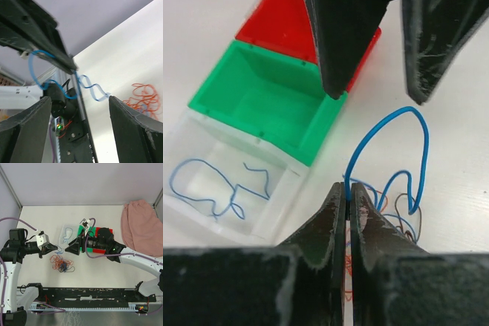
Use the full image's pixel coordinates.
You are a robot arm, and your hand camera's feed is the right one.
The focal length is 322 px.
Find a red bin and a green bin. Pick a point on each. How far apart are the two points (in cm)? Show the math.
Red bin: at (285, 22), depth ≈ 53.7 cm
Green bin: at (256, 96), depth ≈ 51.4 cm
Offset in the image plane ≈ 13.6 cm
Depth offset = 53.7 − 51.4 = 2.3 cm
Distance = √(offset in the image plane² + depth offset²) = √(13.6² + 2.3²) = 13.8 cm
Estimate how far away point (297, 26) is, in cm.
54.9
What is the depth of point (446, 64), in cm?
14.0
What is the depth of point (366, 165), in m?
0.444
